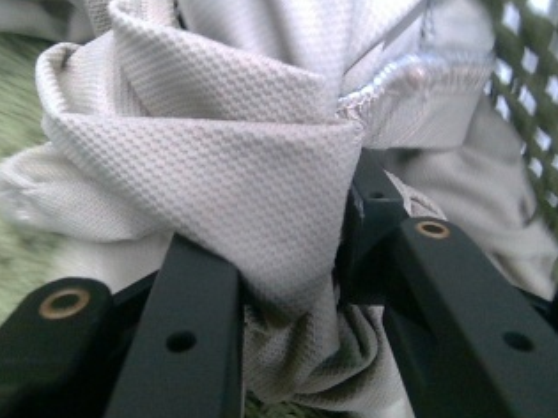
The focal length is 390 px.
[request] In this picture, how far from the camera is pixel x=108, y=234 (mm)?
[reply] Pixel x=108, y=234 sits about 105 mm away.
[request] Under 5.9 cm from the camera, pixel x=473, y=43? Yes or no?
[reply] no
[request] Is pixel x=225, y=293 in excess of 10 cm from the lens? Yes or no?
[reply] no
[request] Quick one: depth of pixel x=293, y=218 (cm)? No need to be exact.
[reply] That's 8 cm.
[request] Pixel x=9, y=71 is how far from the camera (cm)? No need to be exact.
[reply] 12 cm, roughly.
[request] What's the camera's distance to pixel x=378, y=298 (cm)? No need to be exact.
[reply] 9 cm from the camera.
